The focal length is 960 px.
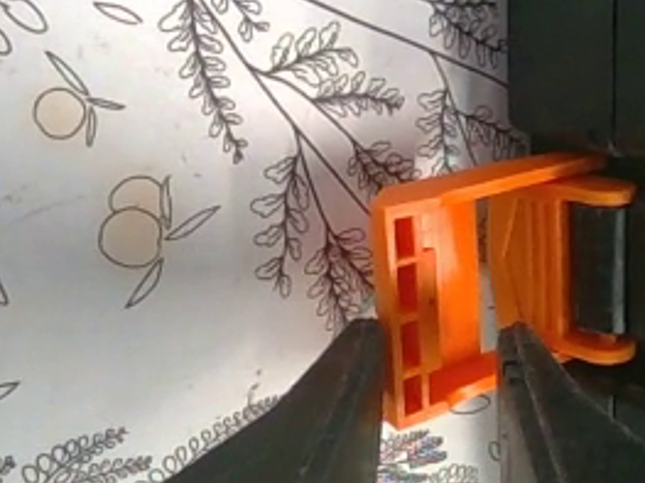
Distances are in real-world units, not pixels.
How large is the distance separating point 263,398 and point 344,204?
1.35 inches

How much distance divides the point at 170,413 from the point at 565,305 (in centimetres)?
6.7

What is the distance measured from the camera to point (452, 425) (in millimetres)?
183

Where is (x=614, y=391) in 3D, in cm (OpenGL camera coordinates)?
(5.0, -2.6, -15.8)

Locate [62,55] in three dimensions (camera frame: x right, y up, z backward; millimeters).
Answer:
(-34, 25, -131)

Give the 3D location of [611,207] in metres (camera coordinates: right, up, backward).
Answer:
(0.047, 0.006, -0.150)

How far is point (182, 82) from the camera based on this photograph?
0.141 m

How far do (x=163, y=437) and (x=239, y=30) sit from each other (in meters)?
0.063

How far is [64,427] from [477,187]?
0.069 meters

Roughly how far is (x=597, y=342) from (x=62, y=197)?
3.47 inches

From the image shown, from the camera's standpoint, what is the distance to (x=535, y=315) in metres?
0.164

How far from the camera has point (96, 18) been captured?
133 mm

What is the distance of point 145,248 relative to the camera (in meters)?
0.143

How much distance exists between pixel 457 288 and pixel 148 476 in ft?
0.181

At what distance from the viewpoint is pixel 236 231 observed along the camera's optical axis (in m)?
0.150

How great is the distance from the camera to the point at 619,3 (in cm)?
14.1

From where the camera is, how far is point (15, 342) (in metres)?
0.136

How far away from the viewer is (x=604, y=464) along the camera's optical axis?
0.087 metres
